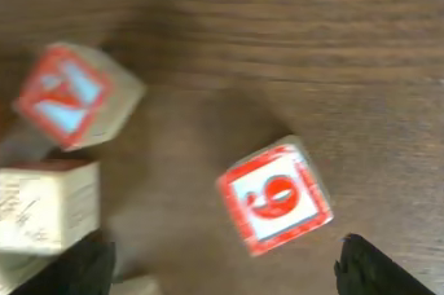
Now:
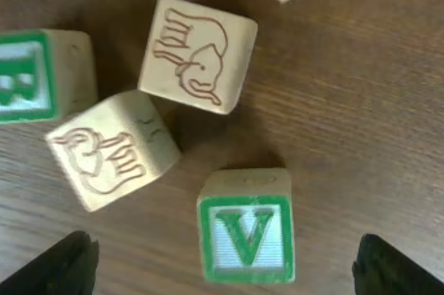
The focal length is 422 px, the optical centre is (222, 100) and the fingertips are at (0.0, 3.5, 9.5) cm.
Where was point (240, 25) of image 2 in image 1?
[52, 180]
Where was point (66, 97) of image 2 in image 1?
out of view
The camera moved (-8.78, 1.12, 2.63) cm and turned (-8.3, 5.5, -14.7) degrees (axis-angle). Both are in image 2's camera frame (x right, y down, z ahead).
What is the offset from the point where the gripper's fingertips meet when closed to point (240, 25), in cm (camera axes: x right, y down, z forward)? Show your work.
Match in image 1: (52, 180)
Lens distortion: small
Without the rotation = (52, 180) rotated by (8.3, -5.5, 14.7) degrees = (-3, 68)
Parallax in x = -3 − 240 = -243 px
Pixels from centre = -3 − 222 = -225 px
Depth = (focal length × move right − pixels from centre × move ahead) / parallax = (422 × (-8.78) − (-225) × 2.63) / (-243) = (-3705.16 − (-591.75)) / (-243) = -3113.41 / (-243) = 12.8 cm
Right of the camera = (x − centre x) × depth / focal length = (240 − 222) × 12.8 / 422 = 0.5 cm
Down from the camera = (y − centre y) × depth / focal length = (25 − 100) × 12.8 / 422 = -2.3 cm
From the fingertips = (right, down, depth) − fingertips = (0.5, -2.3, 12.8) − (0.0, 3.5, 9.5) = (0.5, -5.8, 3.3) cm
If I closed now, would that point be between the fingertips? no
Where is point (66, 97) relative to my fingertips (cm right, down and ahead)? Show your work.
Match in image 1: out of view, so can't triangulate
Estimated depth ≈ 14.4 cm
Right of the camera = (x − centre x) × depth / focal length = (66 − 222) × 14.4 / 422 = -5.3 cm
Down from the camera = (y − centre y) × depth / focal length = (97 − 100) × 14.4 / 422 = -0.1 cm
From the fingertips = (right, down, depth) − fingertips = (-5.3, -0.1, 14.4) − (0.0, 3.5, 9.5) = (-5.3, -3.6, 4.9) cm
If I closed now, would that point be between the fingertips? no
